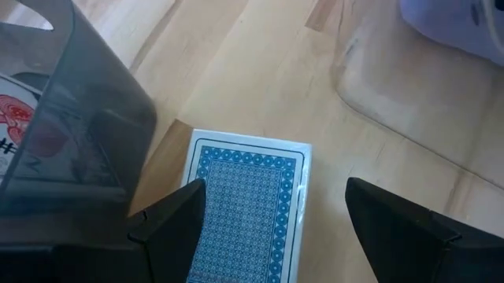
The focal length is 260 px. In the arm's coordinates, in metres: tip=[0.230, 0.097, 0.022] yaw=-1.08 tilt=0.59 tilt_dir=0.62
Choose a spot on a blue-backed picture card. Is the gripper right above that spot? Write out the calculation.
Blue-backed picture card: pixel (253, 168)
Spot straight below the gripper: (278, 191)
Error right in the picture ≈ -0.012 m
Error up in the picture ≈ 0.011 m
Picture right, in the arm's axes = (cos(yaw), sin(yaw)) = (cos(-1.08), sin(-1.08)) = (0.471, -0.882)
Picture up, in the arm's axes = (-sin(yaw), cos(yaw)) = (0.882, 0.471)
Move = error right * picture right + error up * picture up = -0.012 * (0.471, -0.882) + 0.011 * (0.882, 0.471) = (0.004, 0.016) m
New position = tip + move = (0.230, 0.097) + (0.004, 0.016) = (0.234, 0.113) m
Distance to move = sqrt(0.004^2 + 0.016^2) = 0.016 m
Lined up (within 0.02 m)? 0.016 < 0.02, so yes
